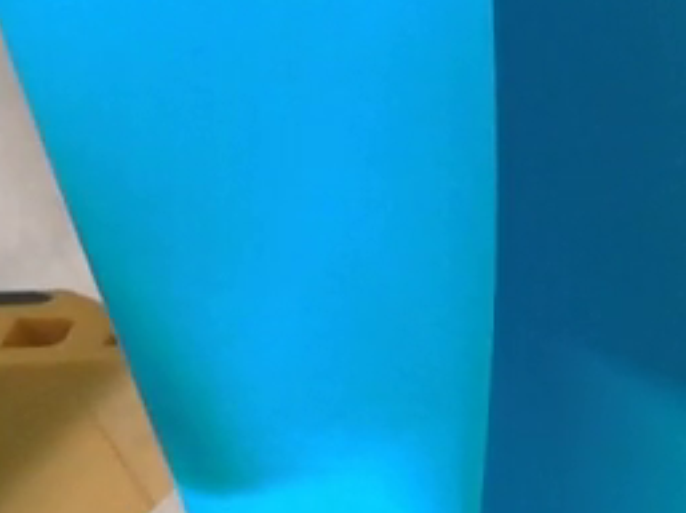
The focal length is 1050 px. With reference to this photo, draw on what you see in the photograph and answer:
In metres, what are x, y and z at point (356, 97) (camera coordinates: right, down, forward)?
(0.001, -0.013, 0.089)

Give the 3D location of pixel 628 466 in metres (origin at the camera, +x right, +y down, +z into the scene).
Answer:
(0.026, 0.019, 0.095)

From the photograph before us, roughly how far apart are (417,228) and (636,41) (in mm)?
26

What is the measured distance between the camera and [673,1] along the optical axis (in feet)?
0.235

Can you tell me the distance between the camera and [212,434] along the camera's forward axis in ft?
0.417

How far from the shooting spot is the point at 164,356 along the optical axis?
12.4 centimetres

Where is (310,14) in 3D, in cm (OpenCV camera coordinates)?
(-0.3, -2.0, 8.8)

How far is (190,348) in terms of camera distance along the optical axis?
4.72 inches

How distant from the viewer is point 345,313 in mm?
103

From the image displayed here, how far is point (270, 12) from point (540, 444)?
0.046 meters

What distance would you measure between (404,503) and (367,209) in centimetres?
3.5

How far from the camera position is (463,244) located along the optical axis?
0.089 meters

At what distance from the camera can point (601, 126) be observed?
79 mm

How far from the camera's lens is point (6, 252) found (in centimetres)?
29.9

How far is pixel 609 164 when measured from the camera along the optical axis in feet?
0.263
